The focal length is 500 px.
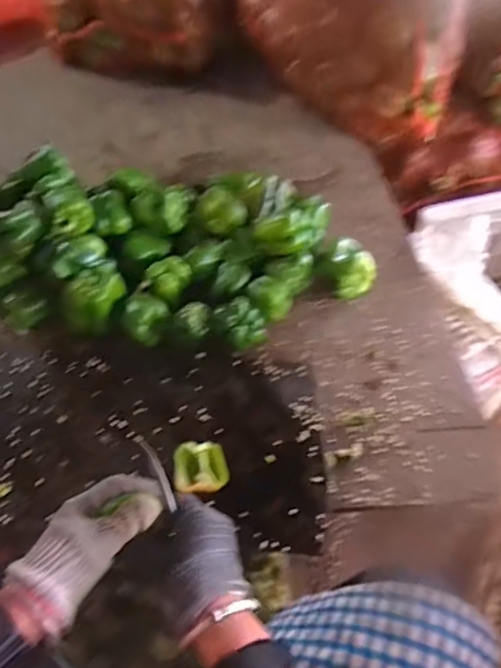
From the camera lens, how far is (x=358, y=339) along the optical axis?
0.770 m

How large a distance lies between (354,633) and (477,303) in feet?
1.883

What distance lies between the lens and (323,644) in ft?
1.496

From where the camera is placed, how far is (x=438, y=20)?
98.4 centimetres

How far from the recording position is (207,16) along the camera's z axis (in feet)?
4.137

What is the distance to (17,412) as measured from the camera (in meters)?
0.657

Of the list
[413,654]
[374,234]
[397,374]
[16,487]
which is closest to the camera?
[413,654]

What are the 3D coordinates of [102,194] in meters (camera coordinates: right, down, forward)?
(-0.237, -0.224, 0.804)

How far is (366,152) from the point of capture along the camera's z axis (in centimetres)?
110.9

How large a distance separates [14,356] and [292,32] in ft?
2.998

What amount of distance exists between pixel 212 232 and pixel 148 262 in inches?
4.56

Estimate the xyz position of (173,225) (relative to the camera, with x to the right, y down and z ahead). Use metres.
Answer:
(-0.125, -0.176, 0.812)

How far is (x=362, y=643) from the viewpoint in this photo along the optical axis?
0.442 meters

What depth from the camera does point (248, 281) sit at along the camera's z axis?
773 mm

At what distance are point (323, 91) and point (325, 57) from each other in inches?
3.00

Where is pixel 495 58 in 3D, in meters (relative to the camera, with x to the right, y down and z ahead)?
(0.516, -0.580, 1.057)

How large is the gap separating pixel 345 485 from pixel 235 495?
0.452 ft

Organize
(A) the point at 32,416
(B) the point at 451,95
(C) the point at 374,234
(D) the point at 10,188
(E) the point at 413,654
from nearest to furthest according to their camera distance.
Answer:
(E) the point at 413,654 < (A) the point at 32,416 < (D) the point at 10,188 < (C) the point at 374,234 < (B) the point at 451,95

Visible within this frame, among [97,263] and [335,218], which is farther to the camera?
[335,218]

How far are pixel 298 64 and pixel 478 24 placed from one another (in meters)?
0.377

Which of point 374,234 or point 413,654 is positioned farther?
point 374,234

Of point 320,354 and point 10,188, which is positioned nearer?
point 320,354

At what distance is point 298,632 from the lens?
48.6cm
